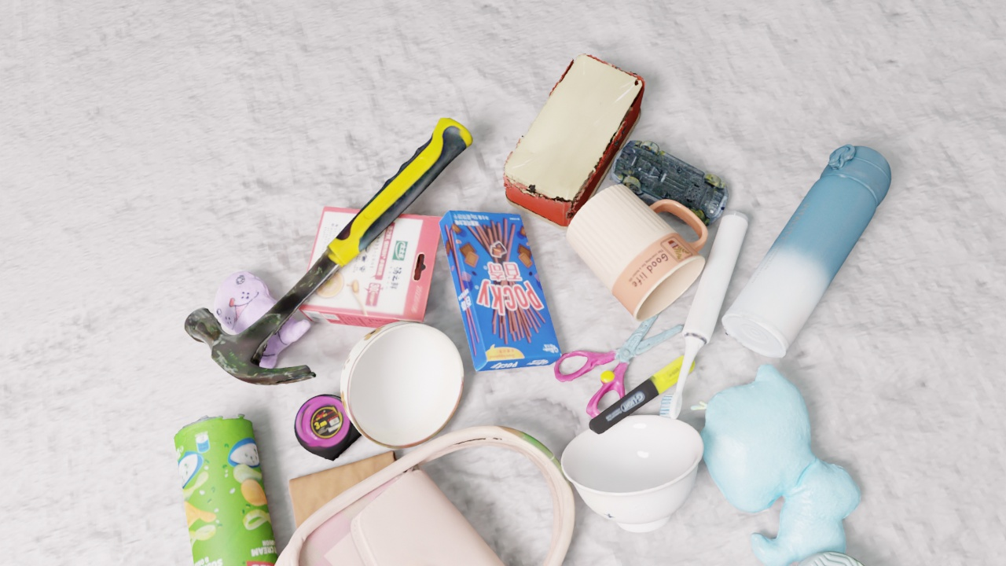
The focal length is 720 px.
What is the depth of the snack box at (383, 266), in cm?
71.8
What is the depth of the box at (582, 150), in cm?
73.4
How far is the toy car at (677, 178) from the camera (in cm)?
73.0
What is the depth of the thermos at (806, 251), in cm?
67.7
